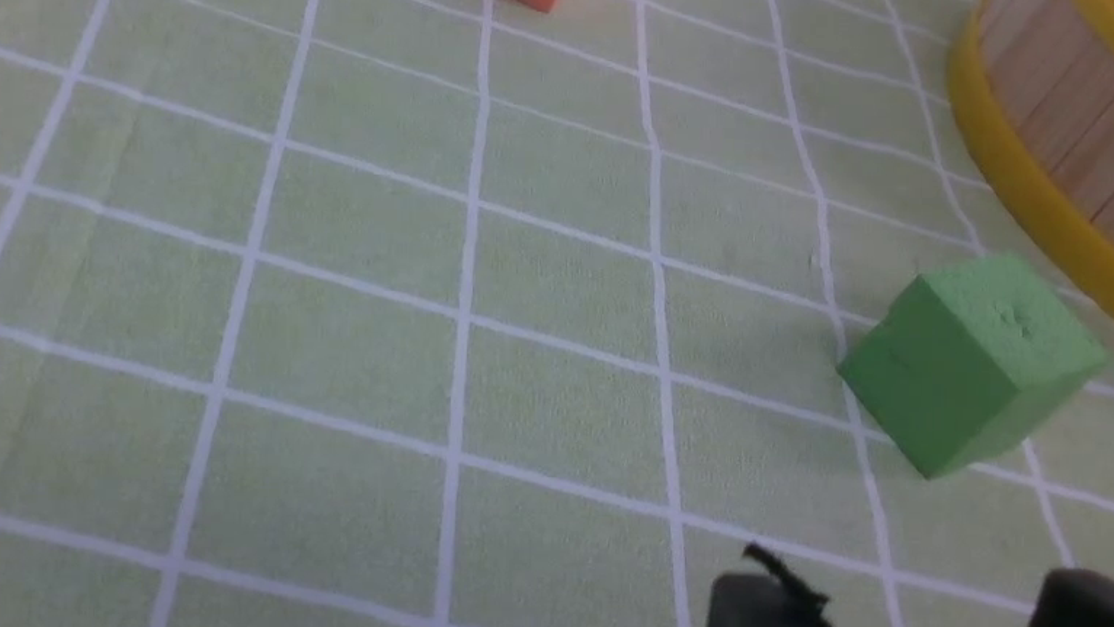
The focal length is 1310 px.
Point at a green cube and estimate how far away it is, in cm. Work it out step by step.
Location: (973, 362)
Edge pixels: (889, 434), (1048, 285)
Apparent size = sqrt((1048 - 889)^2 + (434 - 285)^2) = 218 px
Actual size: about 4.9 cm
Depth = focal length * actual size / apparent size = 1310 * 4.9 / 218 = 29.4 cm
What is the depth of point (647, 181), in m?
0.343
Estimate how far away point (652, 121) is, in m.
0.363
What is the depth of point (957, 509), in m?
0.296
